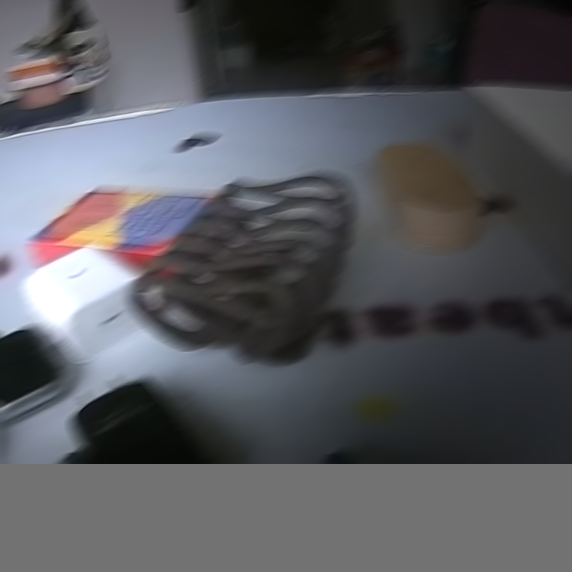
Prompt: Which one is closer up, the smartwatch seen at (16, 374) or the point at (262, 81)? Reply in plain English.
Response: From the camera's viewpoint, the closer of the smartwatch seen at (16, 374) and the point at (262, 81) is the smartwatch seen at (16, 374).

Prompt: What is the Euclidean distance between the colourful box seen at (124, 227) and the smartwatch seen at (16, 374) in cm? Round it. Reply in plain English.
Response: The segment joining the colourful box seen at (124, 227) and the smartwatch seen at (16, 374) has a length of 10 centimetres.

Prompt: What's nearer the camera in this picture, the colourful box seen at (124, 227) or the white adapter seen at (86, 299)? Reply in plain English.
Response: From the camera's viewpoint, the closer of the colourful box seen at (124, 227) and the white adapter seen at (86, 299) is the white adapter.

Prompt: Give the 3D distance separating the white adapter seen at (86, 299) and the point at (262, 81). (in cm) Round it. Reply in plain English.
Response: Taking depth into account, the white adapter seen at (86, 299) and the point at (262, 81) are 358 centimetres apart.

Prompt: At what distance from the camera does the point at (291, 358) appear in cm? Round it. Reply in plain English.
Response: The camera's distance to the point at (291, 358) comes out to 21 centimetres.

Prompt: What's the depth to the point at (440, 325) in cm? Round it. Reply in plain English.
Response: The distance from the camera to the point at (440, 325) is 22 centimetres.

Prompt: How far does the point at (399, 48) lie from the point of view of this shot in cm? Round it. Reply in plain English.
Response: The depth of the point at (399, 48) is 274 centimetres.

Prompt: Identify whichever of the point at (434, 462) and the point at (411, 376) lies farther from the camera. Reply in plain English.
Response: Of the point at (434, 462) and the point at (411, 376), the camera is farther from the point at (411, 376).

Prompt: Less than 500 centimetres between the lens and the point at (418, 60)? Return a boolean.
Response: True

